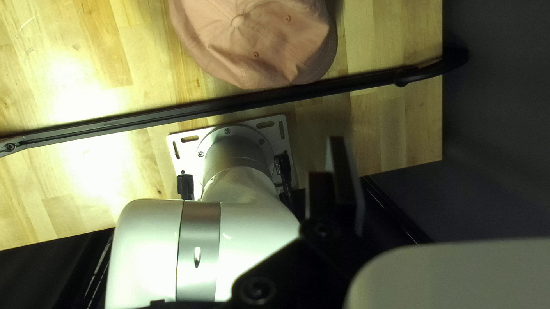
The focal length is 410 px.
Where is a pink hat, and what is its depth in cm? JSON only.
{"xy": [249, 17], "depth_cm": 45.8}
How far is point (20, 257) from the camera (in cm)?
131.8
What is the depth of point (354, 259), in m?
0.093
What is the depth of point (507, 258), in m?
0.074
